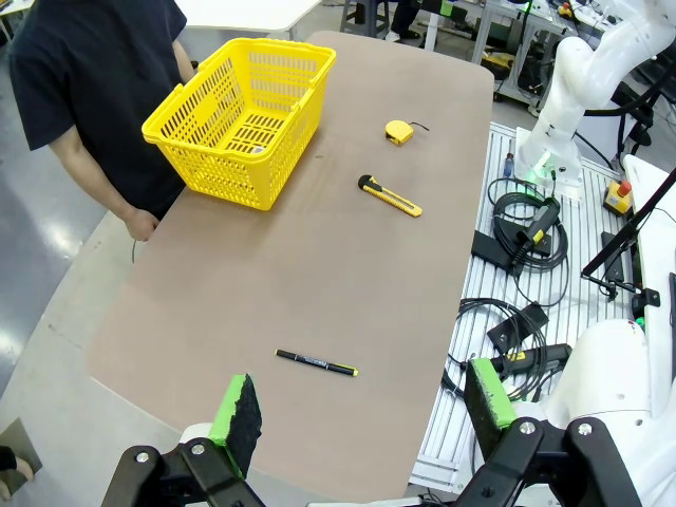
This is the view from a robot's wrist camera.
### Tell me how far into the scene the basket at [238, 117] sits, measured from the camera. Roughly is fine.
0.85 m.

### Tell me how far into the scene pixel [183, 202] sits, measured from the camera. Roughly is fine.
0.75 m.

### Tell me how far into the scene pixel [79, 105] sits, measured from the camera. Roughly is fine.
0.62 m.

### Tell me how far into the scene pixel [418, 157] sits, measured from the camera. Roughly is fine.
0.82 m.

### Tell me how far into the scene pixel [72, 36] sits, measured from the camera. Roughly is fine.
0.52 m.

### Tell me how far into the scene pixel [174, 151] sits, measured from the camera. Roughly is fine.
0.61 m.

### Need depth of pixel [428, 303] from the camera. Roughly is fine.
0.64 m.

